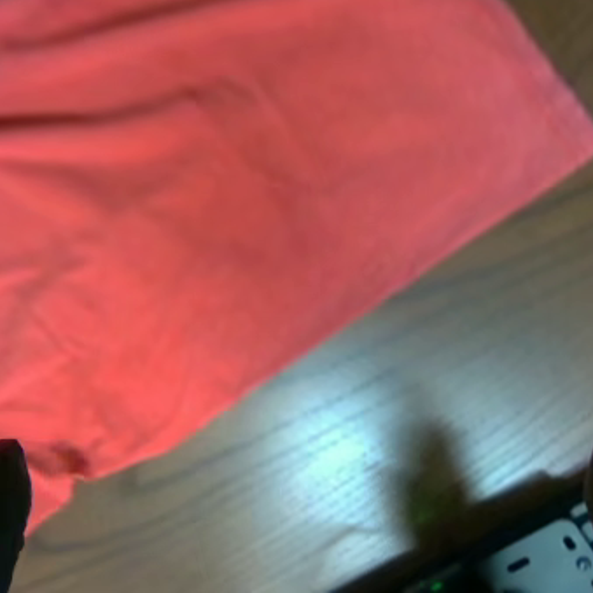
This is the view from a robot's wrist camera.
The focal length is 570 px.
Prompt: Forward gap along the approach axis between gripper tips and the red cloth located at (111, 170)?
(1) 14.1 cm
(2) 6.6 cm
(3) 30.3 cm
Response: (3) 30.3 cm

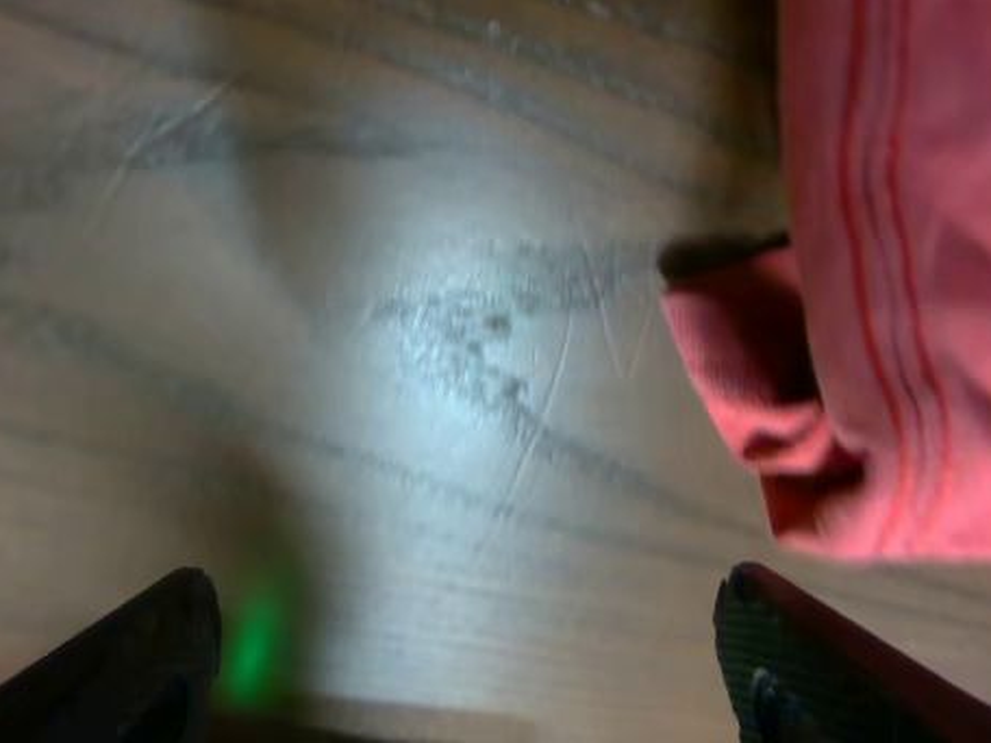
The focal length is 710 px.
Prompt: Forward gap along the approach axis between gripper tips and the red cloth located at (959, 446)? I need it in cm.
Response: 1.3 cm

